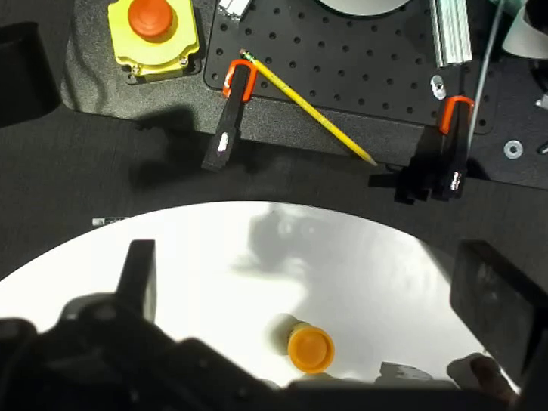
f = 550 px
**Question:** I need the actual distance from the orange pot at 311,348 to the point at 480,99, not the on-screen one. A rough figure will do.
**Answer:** 33 centimeters.

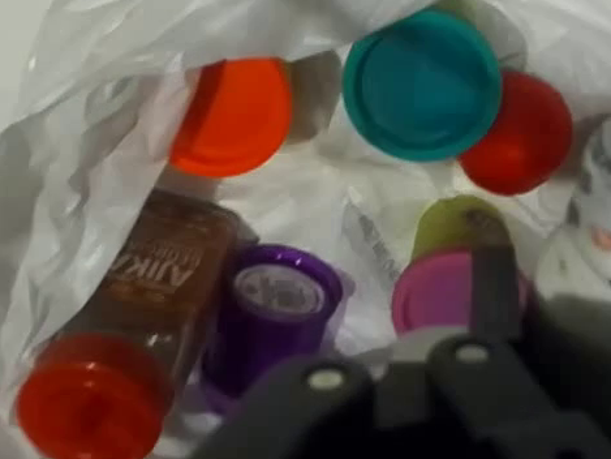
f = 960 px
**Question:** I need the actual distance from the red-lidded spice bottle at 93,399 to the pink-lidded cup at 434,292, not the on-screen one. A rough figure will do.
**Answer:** 12 centimeters.

